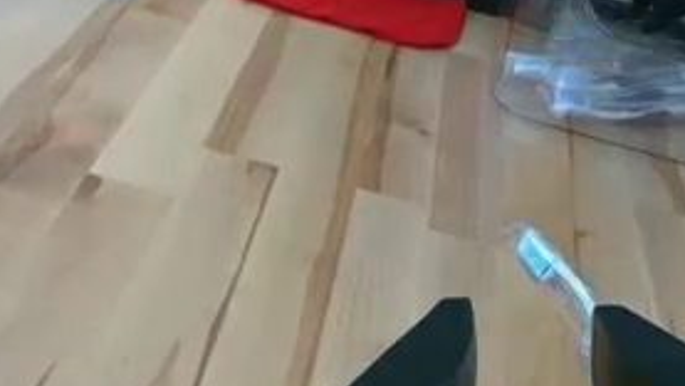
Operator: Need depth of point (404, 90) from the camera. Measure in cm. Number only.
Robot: 54.6
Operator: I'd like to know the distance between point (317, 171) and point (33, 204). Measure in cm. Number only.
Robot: 14.4
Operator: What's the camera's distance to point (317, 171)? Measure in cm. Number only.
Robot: 45.8
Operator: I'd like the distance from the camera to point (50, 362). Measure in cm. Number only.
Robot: 33.1
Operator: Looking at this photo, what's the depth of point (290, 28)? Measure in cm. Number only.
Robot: 57.8
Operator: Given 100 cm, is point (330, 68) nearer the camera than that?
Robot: yes
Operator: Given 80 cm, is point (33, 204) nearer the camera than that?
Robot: yes
